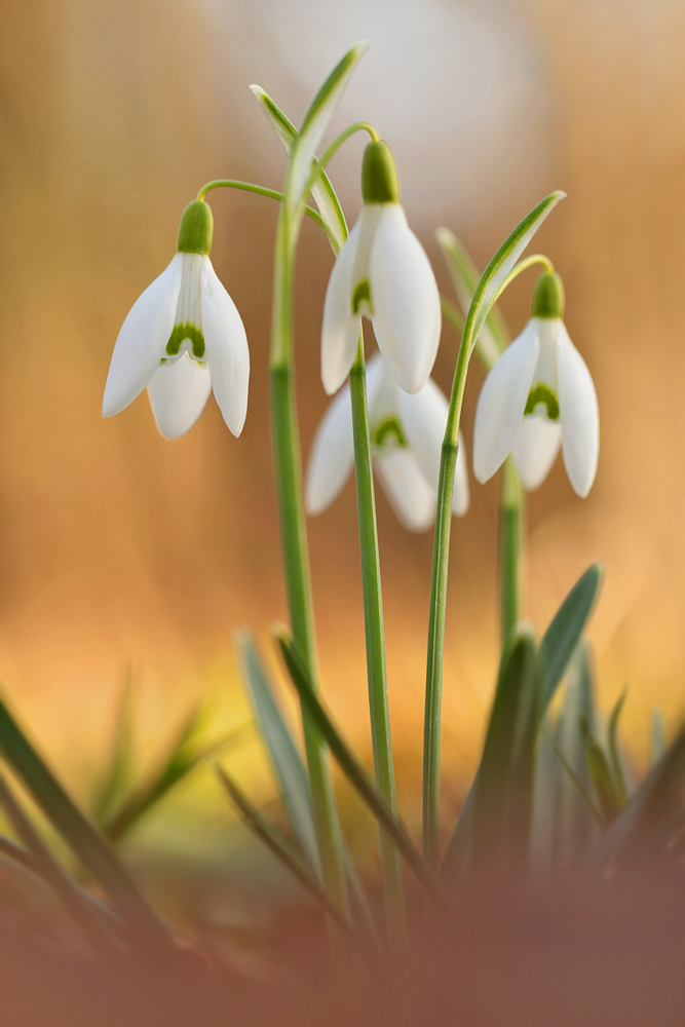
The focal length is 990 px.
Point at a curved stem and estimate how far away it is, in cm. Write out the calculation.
Position in the image: (374, 644)
Edge pixels: (362, 336), (398, 948)
Apparent size = √((398 − 362)² + (948 − 336)²) = 613 px
Real size ≈ 8.0 cm
Depth = focal length × real size / apparent size = 990 × 8.0 / 613 = 12.9 cm
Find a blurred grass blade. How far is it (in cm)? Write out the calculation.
Position in the image: (354, 765)
Edge pixels: (274, 632), (439, 899)
Apparent size = √((439 − 274)² + (899 − 632)²) = 314 px
Real size ≈ 3.8 cm
Depth = focal length × real size / apparent size = 990 × 3.8 / 314 = 12.0 cm
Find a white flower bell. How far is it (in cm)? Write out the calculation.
Position in the image: (381, 287)
Edge pixels: (381, 141), (406, 391)
Apparent size = √((406 − 381)² + (391 − 141)²) = 251 px
Real size ≈ 3.0 cm
Depth = focal length × real size / apparent size = 990 × 3.0 / 251 = 11.8 cm
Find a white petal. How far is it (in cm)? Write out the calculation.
Position in the image: (404, 300)
Edge pixels: (389, 203), (416, 390)
Apparent size = √((416 − 389)² + (390 − 203)²) = 189 px
Real size ≈ 2.2 cm
Depth = focal length × real size / apparent size = 990 × 2.2 / 189 = 11.5 cm
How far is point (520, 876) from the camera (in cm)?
13.1
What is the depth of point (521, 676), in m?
0.119
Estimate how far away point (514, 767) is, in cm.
12.4
